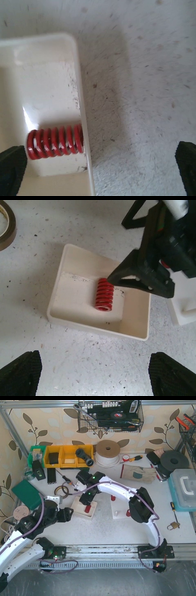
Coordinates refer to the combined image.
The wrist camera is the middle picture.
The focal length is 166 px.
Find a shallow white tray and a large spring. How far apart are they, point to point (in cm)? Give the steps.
Shallow white tray: pixel (68, 313), depth ≈ 27.7 cm
Large spring: pixel (103, 294), depth ≈ 27.7 cm
Offset in the image plane ≈ 6.7 cm
Depth offset = 27.7 − 27.7 = 0.0 cm
Total distance = √(offset in the image plane² + depth offset²) = √(6.7² + 0.0²) = 6.7 cm
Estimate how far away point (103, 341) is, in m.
0.288
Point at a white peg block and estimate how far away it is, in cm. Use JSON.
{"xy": [188, 295], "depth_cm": 36.8}
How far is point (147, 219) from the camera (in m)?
0.163
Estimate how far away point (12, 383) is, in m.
0.065
